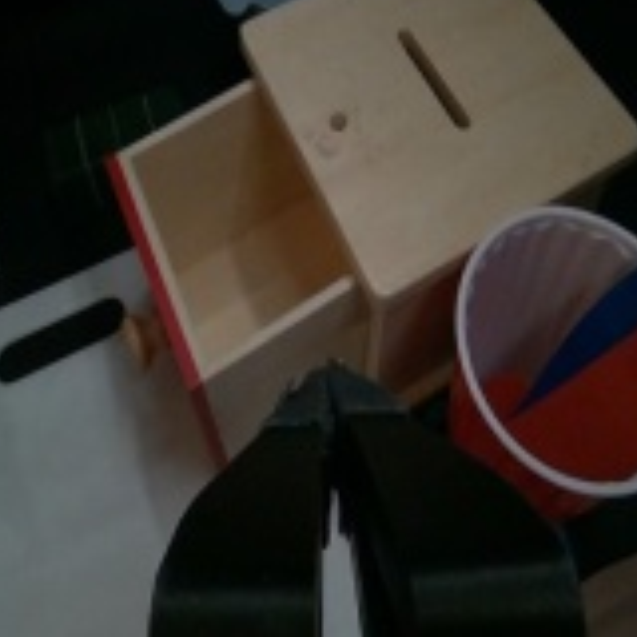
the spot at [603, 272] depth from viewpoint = 27.6 cm
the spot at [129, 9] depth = 51.2 cm
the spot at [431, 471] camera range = 9.5 cm
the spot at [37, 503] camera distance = 32.8 cm
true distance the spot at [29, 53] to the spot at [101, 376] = 24.7 cm
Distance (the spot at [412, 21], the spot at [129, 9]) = 28.7 cm
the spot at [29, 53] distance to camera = 49.0 cm
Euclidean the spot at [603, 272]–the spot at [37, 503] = 29.3 cm
